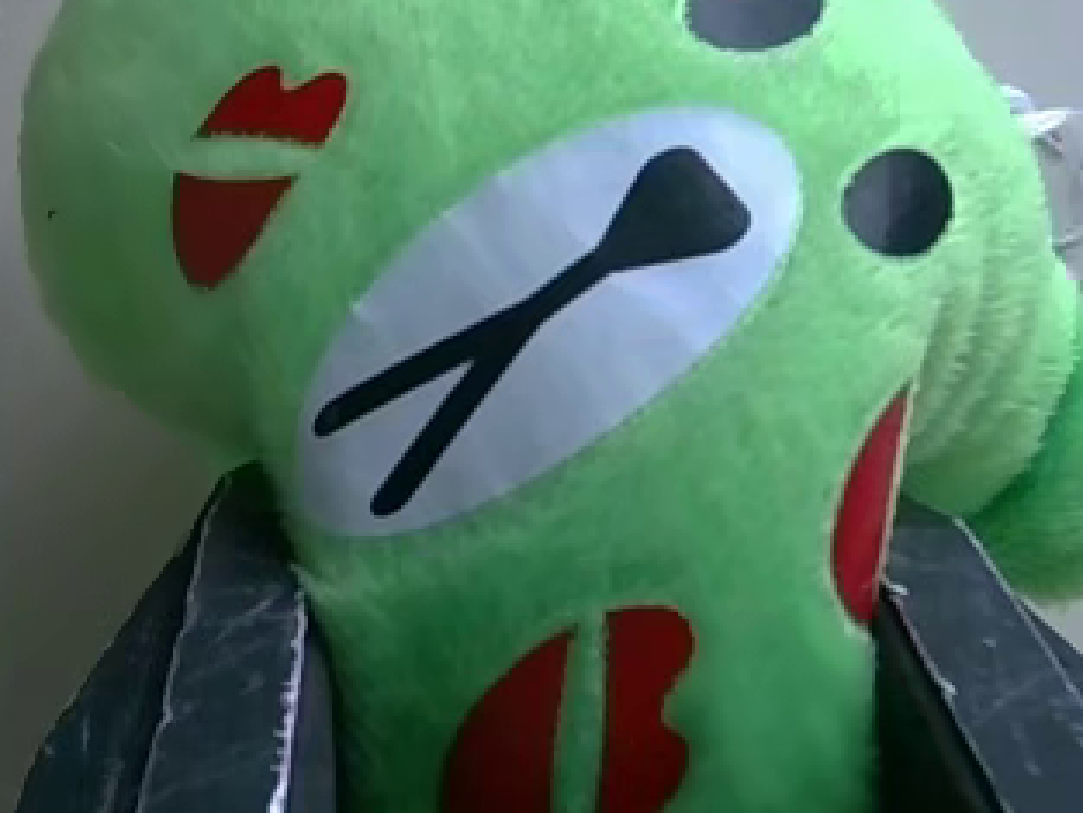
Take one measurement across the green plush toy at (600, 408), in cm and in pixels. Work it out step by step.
Real size ≈ 4.7 cm
Edge pixels: (296, 547), (1045, 206)
Size in pixels = sqrt((1045 - 296)^2 + (547 - 206)^2) = 823 px
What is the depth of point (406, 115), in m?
0.08
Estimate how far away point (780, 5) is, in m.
0.08
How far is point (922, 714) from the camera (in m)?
0.06
